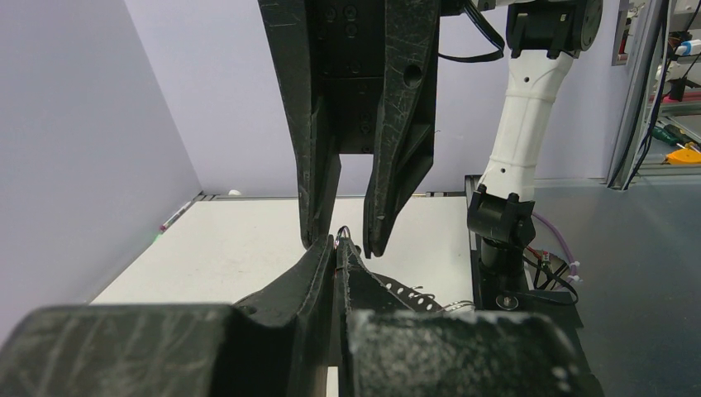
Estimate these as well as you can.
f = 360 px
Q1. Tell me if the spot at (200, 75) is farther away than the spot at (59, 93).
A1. yes

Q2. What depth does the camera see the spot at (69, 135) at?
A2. 0.690m

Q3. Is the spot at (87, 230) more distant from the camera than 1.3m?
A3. no

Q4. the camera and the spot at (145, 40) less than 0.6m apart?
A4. no

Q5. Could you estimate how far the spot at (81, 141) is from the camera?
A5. 0.711m

